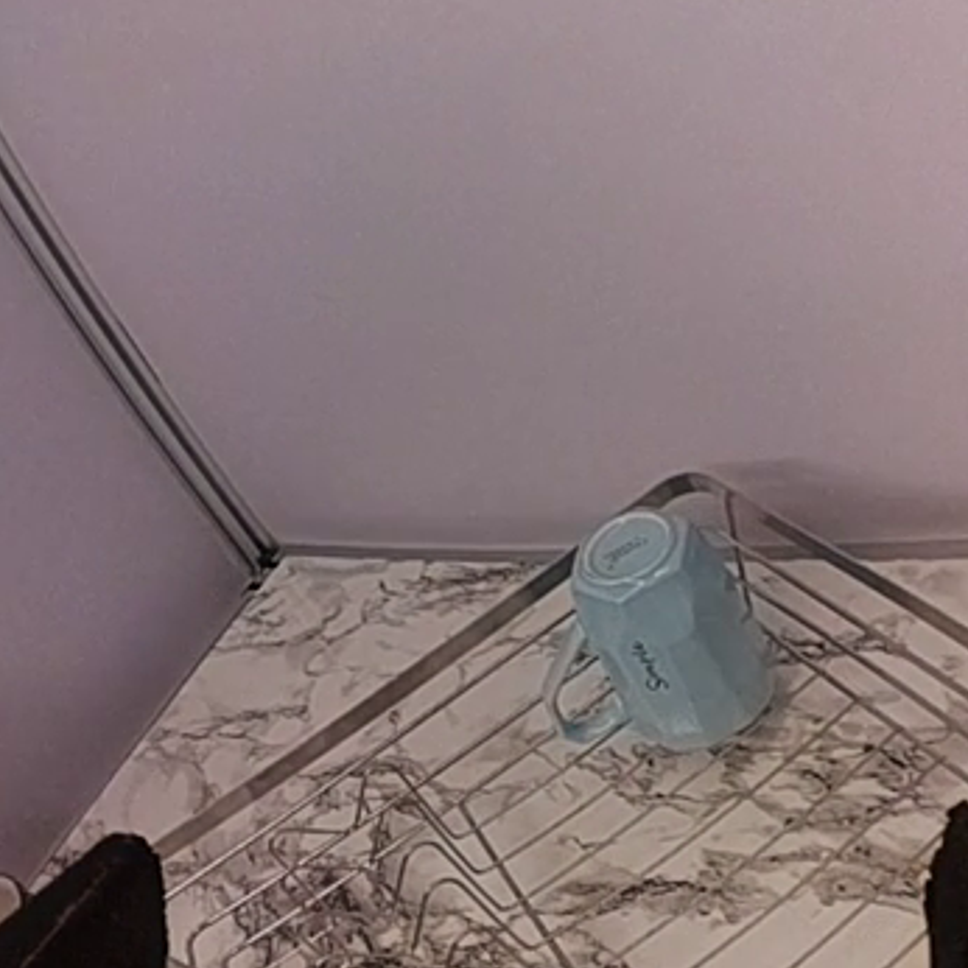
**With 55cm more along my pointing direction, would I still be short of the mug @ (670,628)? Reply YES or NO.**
NO

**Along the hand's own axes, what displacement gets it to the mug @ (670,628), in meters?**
Go 0.064m right, 0.191m down and 0.278m forward.

